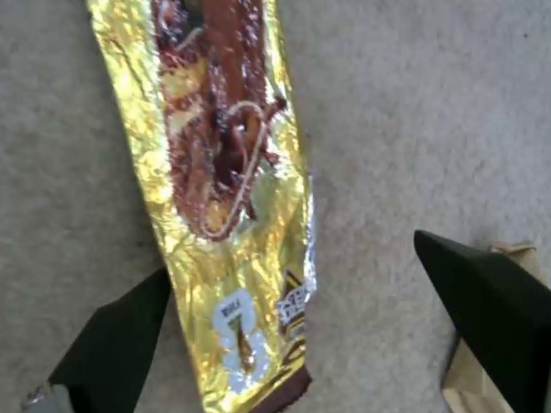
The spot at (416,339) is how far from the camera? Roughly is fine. 18 cm
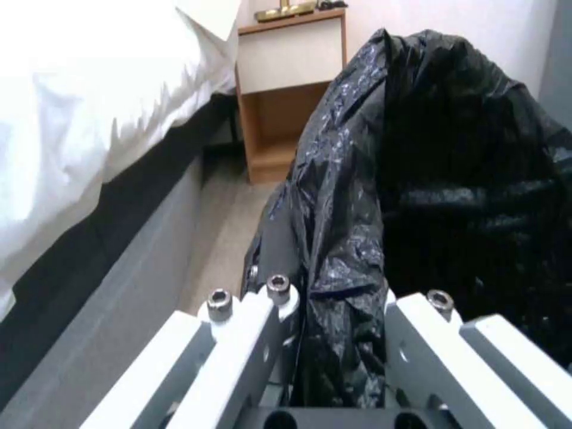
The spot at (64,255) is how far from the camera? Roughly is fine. 39 cm
